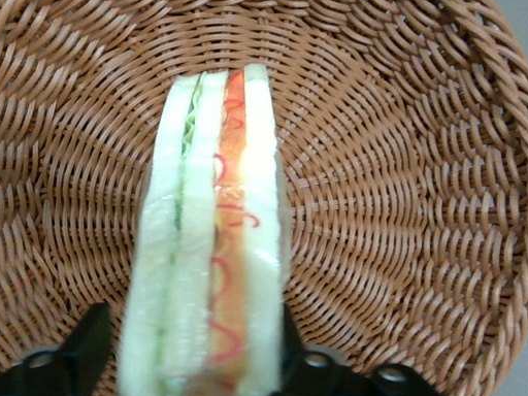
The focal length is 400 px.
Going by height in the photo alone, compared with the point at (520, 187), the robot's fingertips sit lower.
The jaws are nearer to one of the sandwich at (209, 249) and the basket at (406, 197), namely the sandwich.
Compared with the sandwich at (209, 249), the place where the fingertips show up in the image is lower.
